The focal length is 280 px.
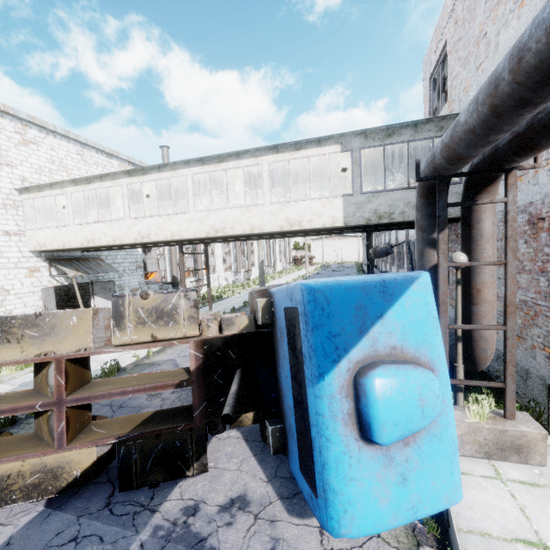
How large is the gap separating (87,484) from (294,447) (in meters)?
3.60

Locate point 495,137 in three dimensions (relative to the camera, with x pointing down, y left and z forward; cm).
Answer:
(-155, -250, 312)

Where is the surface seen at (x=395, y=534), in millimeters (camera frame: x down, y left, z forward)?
(3298, -1532, 3488)

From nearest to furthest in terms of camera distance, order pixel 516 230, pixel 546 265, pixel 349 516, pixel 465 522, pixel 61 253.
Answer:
pixel 349 516
pixel 465 522
pixel 516 230
pixel 546 265
pixel 61 253

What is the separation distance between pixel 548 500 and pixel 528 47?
18.1 ft

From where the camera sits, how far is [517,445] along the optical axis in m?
4.48

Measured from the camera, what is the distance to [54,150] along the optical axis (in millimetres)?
15242

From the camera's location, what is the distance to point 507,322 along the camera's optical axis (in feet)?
15.1

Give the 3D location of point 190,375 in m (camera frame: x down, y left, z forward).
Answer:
(1.75, 1.48, 4.82)

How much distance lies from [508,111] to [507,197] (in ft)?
8.04

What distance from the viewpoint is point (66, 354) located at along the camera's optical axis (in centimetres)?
421

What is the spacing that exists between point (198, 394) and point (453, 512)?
399 centimetres

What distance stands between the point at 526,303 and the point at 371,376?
17.3 ft

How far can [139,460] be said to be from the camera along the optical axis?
4438 mm

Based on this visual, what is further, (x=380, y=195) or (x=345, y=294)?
(x=380, y=195)

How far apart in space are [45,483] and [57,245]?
40.6ft

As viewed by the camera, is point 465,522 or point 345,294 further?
point 465,522

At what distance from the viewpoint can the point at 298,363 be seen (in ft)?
14.0

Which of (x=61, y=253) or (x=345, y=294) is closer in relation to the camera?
(x=345, y=294)

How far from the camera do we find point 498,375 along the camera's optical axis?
7.08 m

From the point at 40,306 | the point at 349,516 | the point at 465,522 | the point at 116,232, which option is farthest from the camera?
the point at 40,306

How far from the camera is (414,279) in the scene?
11.1ft

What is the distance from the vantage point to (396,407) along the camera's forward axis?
281 cm
